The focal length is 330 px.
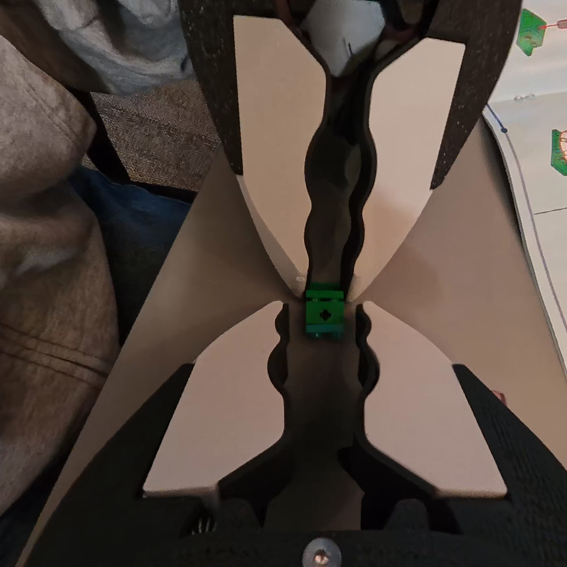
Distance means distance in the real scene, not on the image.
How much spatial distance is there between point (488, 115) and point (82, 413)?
0.29 meters

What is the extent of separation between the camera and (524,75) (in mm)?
178

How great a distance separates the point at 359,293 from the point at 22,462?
0.691 ft

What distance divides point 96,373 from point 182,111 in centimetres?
105.3

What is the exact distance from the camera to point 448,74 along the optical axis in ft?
0.34

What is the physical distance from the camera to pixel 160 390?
0.287ft

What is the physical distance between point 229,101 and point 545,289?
0.15 meters

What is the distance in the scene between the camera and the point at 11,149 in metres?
0.17

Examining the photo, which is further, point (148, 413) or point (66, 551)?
point (148, 413)

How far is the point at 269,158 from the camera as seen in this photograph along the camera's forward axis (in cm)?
11.8

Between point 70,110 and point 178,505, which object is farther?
point 70,110

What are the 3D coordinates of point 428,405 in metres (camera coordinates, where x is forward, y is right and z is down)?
(0.073, 0.035, 0.030)

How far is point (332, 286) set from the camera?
148mm

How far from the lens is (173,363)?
0.15m

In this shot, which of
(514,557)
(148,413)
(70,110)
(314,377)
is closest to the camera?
(514,557)

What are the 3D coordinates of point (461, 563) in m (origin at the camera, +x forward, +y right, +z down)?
(0.041, 0.026, 0.041)

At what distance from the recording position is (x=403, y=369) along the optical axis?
3.39 inches

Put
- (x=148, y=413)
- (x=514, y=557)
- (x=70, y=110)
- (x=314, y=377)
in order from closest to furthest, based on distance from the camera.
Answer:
(x=514, y=557) < (x=148, y=413) < (x=314, y=377) < (x=70, y=110)

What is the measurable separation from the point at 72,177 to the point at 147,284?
0.416 ft

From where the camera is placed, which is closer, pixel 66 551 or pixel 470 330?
pixel 66 551

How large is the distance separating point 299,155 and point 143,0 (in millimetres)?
138

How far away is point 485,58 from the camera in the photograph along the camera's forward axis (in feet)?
0.34

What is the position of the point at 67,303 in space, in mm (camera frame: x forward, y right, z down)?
(230, -132, 17)
